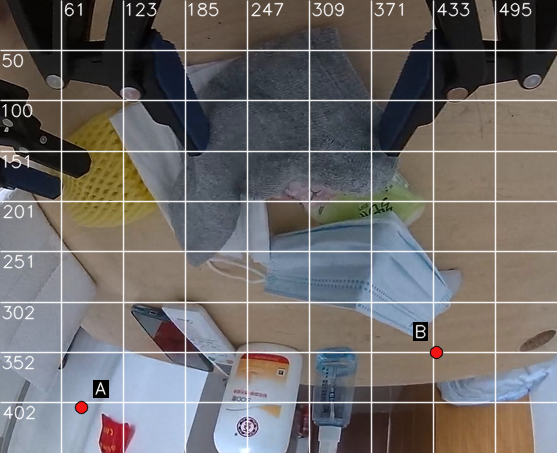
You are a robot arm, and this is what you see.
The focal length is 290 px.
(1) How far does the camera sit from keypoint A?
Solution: 133.5 cm
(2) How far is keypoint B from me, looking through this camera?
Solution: 26.8 cm
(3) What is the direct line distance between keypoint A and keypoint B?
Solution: 221.6 cm
